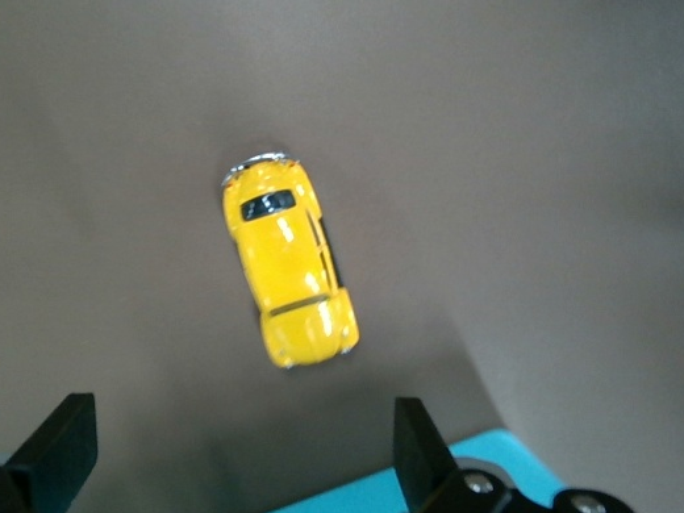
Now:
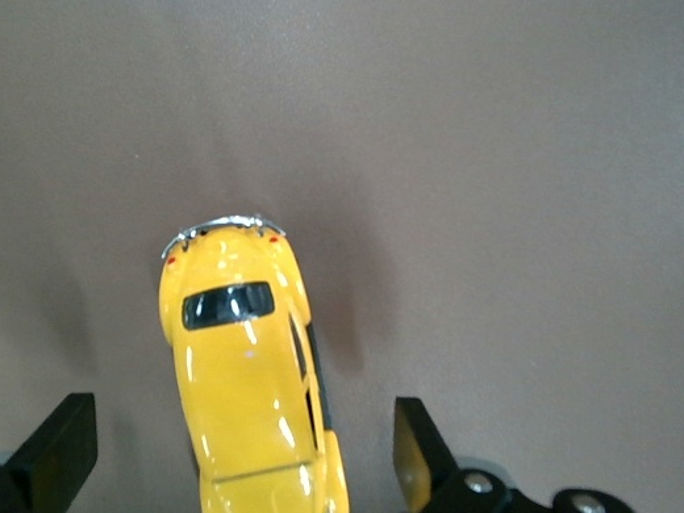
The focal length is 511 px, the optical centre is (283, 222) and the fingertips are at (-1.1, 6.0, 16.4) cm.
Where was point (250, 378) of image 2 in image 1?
[284, 247]
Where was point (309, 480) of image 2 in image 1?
[329, 312]
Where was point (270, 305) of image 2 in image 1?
[292, 202]
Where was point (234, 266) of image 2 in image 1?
[268, 182]
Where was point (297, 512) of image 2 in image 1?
[324, 333]
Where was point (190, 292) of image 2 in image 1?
[243, 201]
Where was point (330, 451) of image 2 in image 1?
[342, 297]
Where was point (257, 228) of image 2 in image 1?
[280, 159]
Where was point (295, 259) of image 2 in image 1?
[307, 177]
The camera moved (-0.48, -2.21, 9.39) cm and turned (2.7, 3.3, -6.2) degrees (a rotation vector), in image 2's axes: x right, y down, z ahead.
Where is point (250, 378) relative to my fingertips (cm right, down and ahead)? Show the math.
Match in image 1: (284, 247)
Lens distortion: small
Without the rotation = (284, 247) rotated by (-2.7, -3.3, 6.2) degrees = (251, 270)
Parallax in y = 270 - 378 = -108 px
Pixels from centre = 270 - 222 = 48 px
Depth = (focal length × move down - pixels from centre × move ahead) / parallax = (511 × (-2.21) - 48 × 9.39) / (-108) = (-1129.31 - 450.72) / (-108) = -1580.03 / (-108) = 14.6 cm
Right of the camera = (x - centre x) × depth / focal length = (250 - 283) × 14.6 / 511 = -0.9 cm
Down from the camera = (y - centre y) × depth / focal length = (378 - 222) × 14.6 / 511 = 4.5 cm
From the fingertips = (right, down, depth) - fingertips = (-0.9, 4.5, 14.6) - (-1.1, 6.0, 16.4) = (0.2, -1.5, -1.8) cm
If I closed now, would that point be between the fingertips? maybe
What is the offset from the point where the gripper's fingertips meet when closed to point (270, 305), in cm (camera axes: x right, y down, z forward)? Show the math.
Match in image 1: (292, 202)
Lens distortion: small
Without the rotation = (292, 202) rotated by (-2.7, -3.3, 6.2) degrees = (263, 226)
Parallax in y = 226 - 305 = -79 px
Pixels from centre = 226 - 222 = 4 px
Depth = (focal length × move down - pixels from centre × move ahead) / parallax = (511 × (-2.21) - 4 × 9.39) / (-79) = (-1129.31 - 37.56) / (-79) = -1166.87 / (-79) = 14.8 cm
Right of the camera = (x - centre x) × depth / focal length = (270 - 283) × 14.8 / 511 = -0.4 cm
Down from the camera = (y - centre y) × depth / focal length = (305 - 222) × 14.8 / 511 = 2.4 cm
From the fingertips = (right, down, depth) - fingertips = (-0.4, 2.4, 14.8) - (-1.1, 6.0, 16.4) = (0.7, -3.6, -1.6) cm
If I closed now, would that point be between the fingertips? no
